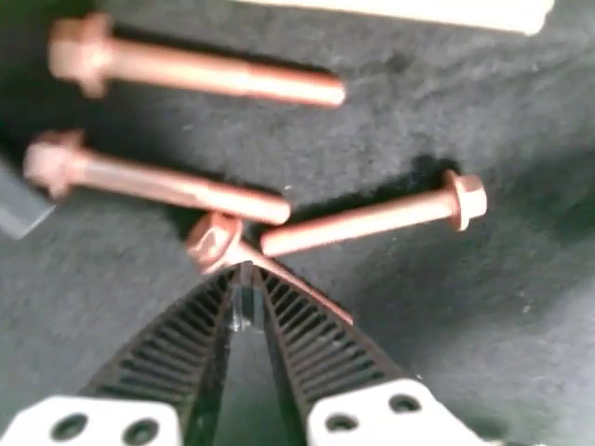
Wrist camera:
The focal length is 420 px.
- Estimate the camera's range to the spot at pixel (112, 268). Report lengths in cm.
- About 15.3 centimeters.
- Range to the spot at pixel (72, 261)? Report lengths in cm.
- About 15.1 centimeters.
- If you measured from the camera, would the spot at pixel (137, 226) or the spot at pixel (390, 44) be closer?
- The spot at pixel (390, 44).
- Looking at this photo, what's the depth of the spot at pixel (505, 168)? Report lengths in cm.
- About 14.5 centimeters.
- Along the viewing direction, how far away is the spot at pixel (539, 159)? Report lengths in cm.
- About 14.3 centimeters.
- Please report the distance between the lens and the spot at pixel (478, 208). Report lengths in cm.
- About 14.3 centimeters.
